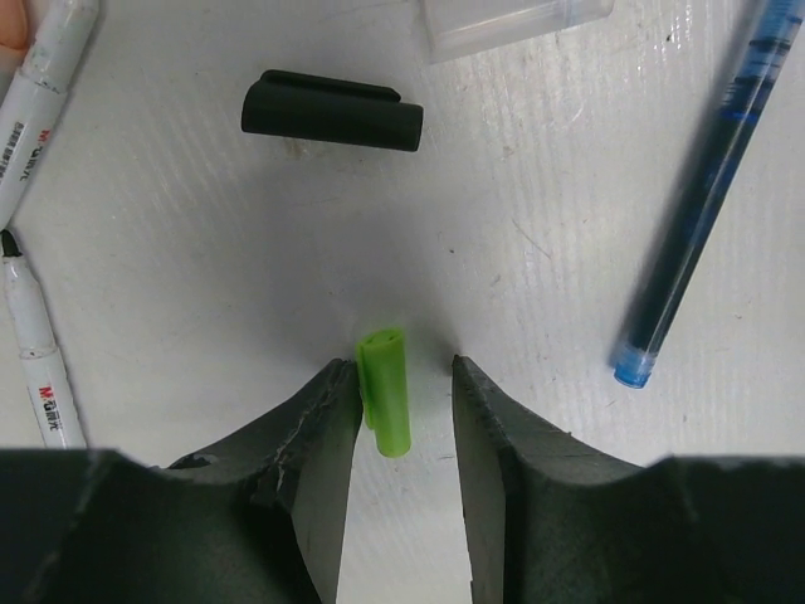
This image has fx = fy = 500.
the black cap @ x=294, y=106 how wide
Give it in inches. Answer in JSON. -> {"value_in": 0.6}
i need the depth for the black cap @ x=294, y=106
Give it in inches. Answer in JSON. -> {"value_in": 4.4}
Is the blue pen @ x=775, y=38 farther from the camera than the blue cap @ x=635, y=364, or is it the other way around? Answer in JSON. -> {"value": "blue cap"}
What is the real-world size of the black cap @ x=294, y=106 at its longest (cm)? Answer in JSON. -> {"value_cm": 4.1}
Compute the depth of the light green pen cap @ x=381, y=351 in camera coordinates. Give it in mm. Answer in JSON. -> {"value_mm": 140}
